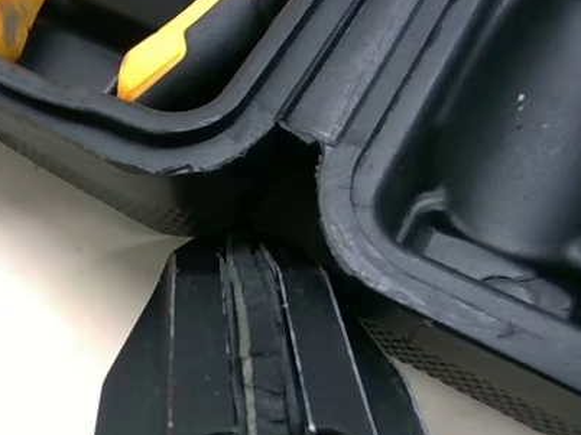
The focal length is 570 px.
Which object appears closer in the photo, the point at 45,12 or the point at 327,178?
the point at 327,178

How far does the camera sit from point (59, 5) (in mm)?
104

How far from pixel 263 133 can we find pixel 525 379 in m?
0.04

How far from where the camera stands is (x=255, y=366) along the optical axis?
0.06 meters

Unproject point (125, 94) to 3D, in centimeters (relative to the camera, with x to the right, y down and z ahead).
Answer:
(-2.2, -1.6, 7.3)

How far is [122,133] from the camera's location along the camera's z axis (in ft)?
0.23

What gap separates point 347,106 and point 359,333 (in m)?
0.03

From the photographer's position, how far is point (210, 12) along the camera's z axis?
0.08 meters

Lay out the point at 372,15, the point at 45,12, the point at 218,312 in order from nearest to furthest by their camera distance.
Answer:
the point at 218,312 → the point at 372,15 → the point at 45,12

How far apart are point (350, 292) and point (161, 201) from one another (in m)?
0.03

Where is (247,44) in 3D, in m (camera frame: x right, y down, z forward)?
(-0.006, -0.026, 0.085)

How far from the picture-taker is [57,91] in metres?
0.07

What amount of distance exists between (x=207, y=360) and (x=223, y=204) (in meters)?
0.02

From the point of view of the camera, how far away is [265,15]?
8.8 cm

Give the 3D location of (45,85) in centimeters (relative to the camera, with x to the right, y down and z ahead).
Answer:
(-3.1, -1.7, 7.1)

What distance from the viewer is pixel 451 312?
64mm

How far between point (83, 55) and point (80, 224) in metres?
0.03

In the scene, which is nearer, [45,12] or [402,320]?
[402,320]

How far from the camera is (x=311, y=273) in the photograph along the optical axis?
0.230ft

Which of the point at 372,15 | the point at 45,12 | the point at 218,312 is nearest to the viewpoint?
the point at 218,312

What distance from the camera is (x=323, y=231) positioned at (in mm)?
69

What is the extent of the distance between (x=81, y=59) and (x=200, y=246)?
5.5 cm
